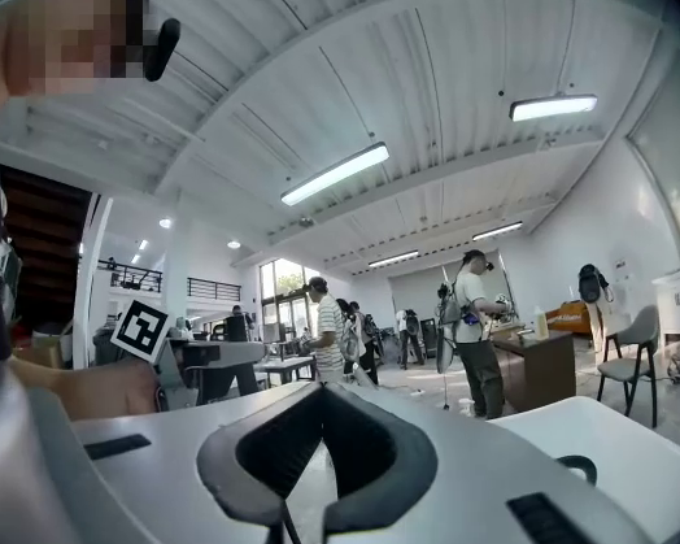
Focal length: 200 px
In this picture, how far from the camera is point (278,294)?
Roughly 573.4 cm.
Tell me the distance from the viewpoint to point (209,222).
Its depth is about 226.1 cm.
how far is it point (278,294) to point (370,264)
They're about 290.3 cm apart.
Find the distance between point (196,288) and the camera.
Maybe 592.5 cm.
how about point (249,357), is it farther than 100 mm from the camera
yes
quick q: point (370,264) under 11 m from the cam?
yes
